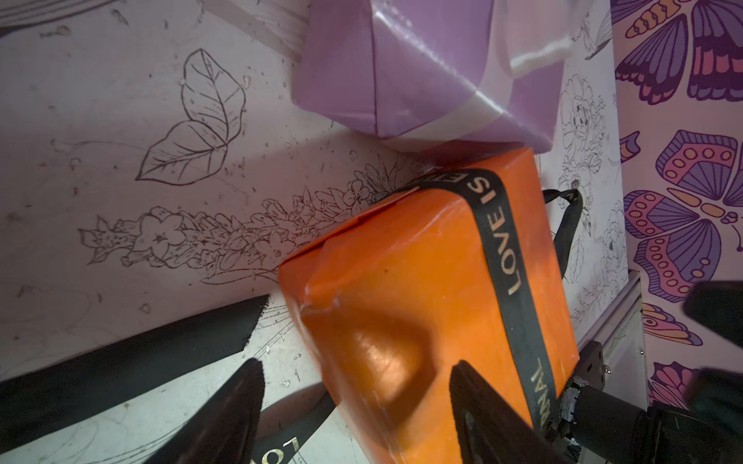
Please find the distance between the orange box at (429, 285) and the gripper's fingertips.
a. 1.6 in b. 3.4 in c. 0.7 in d. 7.4 in
a
